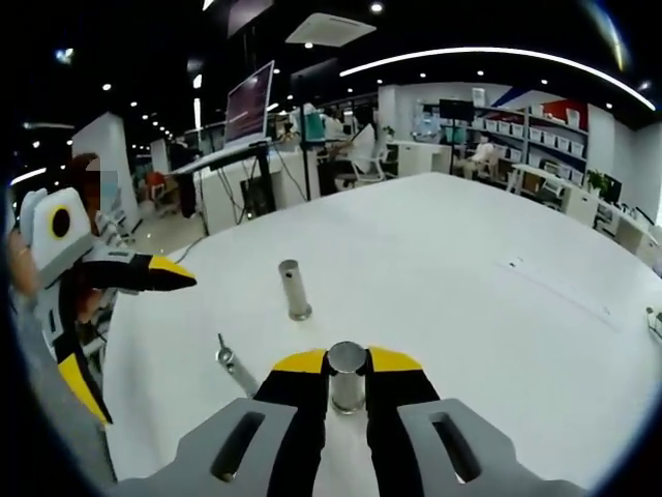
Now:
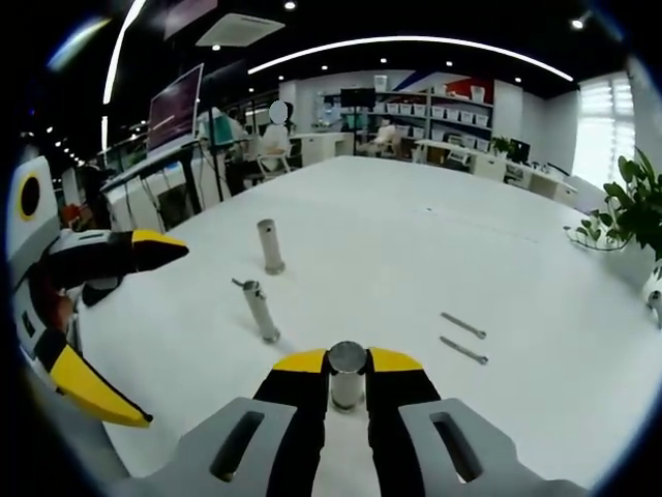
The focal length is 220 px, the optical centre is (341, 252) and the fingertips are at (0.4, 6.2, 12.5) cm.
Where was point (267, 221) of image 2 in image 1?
[290, 262]
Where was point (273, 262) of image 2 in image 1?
[298, 308]
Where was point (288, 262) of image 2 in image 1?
[318, 308]
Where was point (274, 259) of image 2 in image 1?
[299, 304]
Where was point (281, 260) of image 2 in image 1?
[308, 306]
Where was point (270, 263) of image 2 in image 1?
[294, 309]
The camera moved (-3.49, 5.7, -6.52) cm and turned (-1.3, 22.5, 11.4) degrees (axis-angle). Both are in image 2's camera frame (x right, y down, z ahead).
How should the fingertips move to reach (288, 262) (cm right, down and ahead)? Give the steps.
In image 1: (318, 308)
Lens distortion: small
Corrected for the turn = (318, 308) rotated by (1.3, -22.5, -11.4) degrees = (236, 322)
Parallax in y = 322 - 262 = 60 px
Pixels from centre = 322 - 252 = 70 px
Depth = (focal length · move down - pixels from centre · move ahead) / parallax = (220 · 5.7 - 70 · (-6.52)) / 60 = (1254 - (-456.4)) / 60 = 1710.4 / 60 = 28.5 cm
Right of the camera ≈ -7.1 cm
Down from the camera ≈ 1.3 cm
From the fingertips = (right, down, depth) - fingertips = (-7.1, 1.3, 28.5) - (0.4, 6.2, 12.5) = (-7.5, -4.9, 16.0) cm
Between the fingers? no
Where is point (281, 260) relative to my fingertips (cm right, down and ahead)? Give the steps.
In image 1: (308, 306)
Lens distortion: small
Corrected for the turn = (308, 306) rotated by (1.3, -22.5, -11.4) degrees = (223, 323)
Parallax in y = 323 - 260 = 63 px
Pixels from centre = 323 - 252 = 71 px
Depth = (focal length · move down - pixels from centre · move ahead) / parallax = (220 · 5.7 - 71 · (-6.52)) / 63 = (1254 - (-462.92)) / 63 = 1716.92 / 63 = 27.3 cm
Right of the camera ≈ -7.7 cm
Down from the camera ≈ 1.0 cm
From the fingertips = (right, down, depth) - fingertips = (-7.7, 1.0, 27.3) - (0.4, 6.2, 12.5) = (-8.1, -5.2, 14.8) cm
Between the fingers? no
